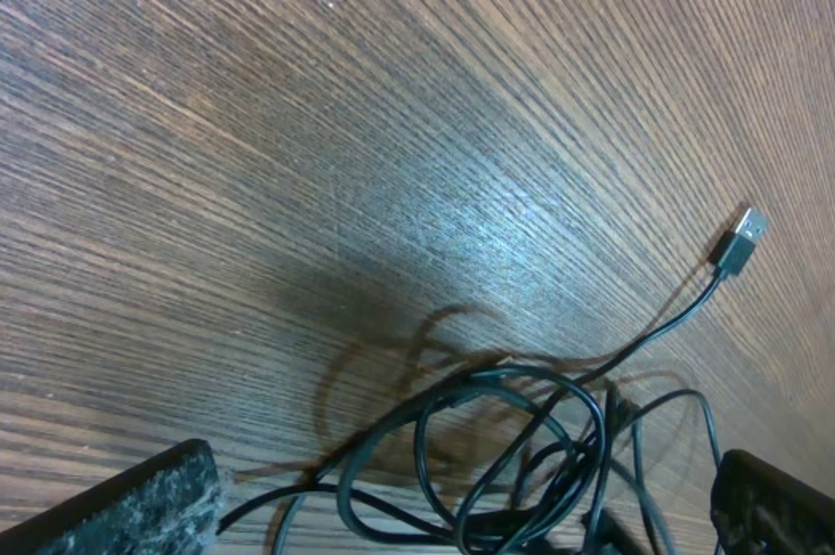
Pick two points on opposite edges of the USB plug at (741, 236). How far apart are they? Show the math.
Physical size ~ 3.1 cm
Edges: (720, 270), (757, 211)
Apparent size = sqrt((757 - 720)**2 + (270 - 211)**2) = 70 px
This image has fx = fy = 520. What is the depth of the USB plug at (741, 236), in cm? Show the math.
Depth = focal length * physical size / apparent size = 520 * 3.1 / 70 = 23.0 cm
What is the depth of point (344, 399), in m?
0.166
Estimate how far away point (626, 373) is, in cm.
24.5
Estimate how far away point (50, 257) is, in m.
0.106
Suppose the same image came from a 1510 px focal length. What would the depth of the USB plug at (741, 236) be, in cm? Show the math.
Depth = focal length * physical size / apparent size = 1510 * 3.1 / 70 = 66.9 cm
